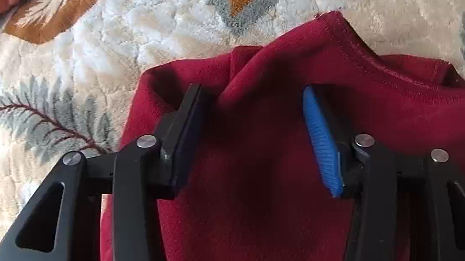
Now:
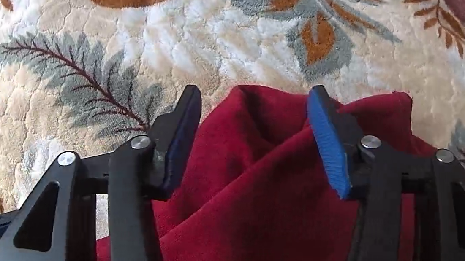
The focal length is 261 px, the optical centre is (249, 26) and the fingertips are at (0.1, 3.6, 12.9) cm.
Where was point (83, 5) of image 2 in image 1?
[28, 51]
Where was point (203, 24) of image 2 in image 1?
[119, 19]
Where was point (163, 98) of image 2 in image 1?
[97, 108]
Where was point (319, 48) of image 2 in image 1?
out of view
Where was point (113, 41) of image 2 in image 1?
[52, 71]
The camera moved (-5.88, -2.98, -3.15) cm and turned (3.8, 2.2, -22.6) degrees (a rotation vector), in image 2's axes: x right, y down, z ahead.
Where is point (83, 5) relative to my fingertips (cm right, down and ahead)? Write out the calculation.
Match in image 1: (28, 51)
Lens distortion: too large to triangulate
Depth ≈ 20.5 cm
Right of the camera ≈ -15.4 cm
Down from the camera ≈ -1.9 cm
Offset = (right, down, depth) - fingertips = (-15.4, -1.9, 20.5) - (0.1, 3.6, 12.9) = (-15.5, -5.5, 7.6) cm
Would the fingertips close on that exact spot? no
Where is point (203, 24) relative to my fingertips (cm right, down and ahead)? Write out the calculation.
Match in image 1: (119, 19)
Lens distortion: too large to triangulate
Depth ≈ 20.3 cm
Right of the camera = (x - centre x) × depth / focal length = (203 - 249) × 20.3 / 261 = -3.6 cm
Down from the camera = (y - centre y) × depth / focal length = (24 - 26) × 20.3 / 261 = -0.2 cm
Offset = (right, down, depth) - fingertips = (-3.6, -0.2, 20.3) - (0.1, 3.6, 12.9) = (-3.7, -3.8, 7.4) cm
Would the fingertips close on that exact spot? no
